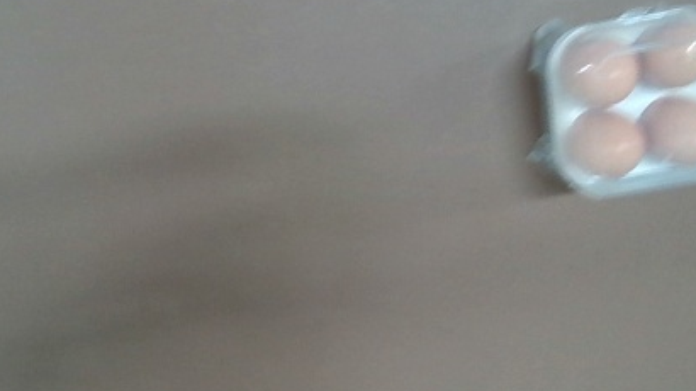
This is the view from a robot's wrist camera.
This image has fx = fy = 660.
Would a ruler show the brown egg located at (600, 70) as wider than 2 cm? yep
